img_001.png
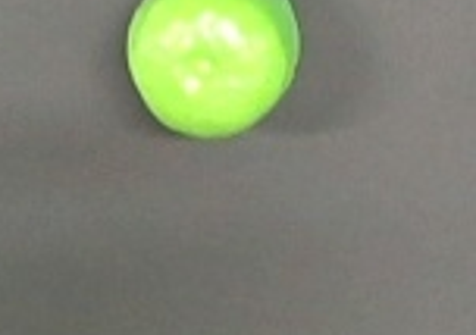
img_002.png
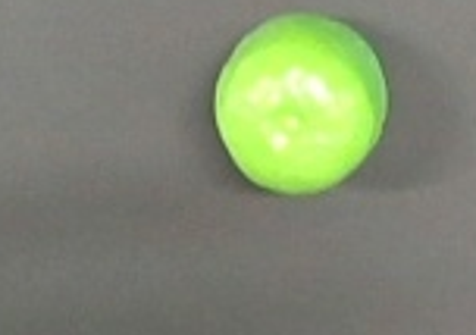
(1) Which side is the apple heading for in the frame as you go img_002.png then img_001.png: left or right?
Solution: left
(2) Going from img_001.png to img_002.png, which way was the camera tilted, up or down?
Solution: up
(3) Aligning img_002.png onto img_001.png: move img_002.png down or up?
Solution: up
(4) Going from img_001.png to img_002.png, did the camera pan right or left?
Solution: left
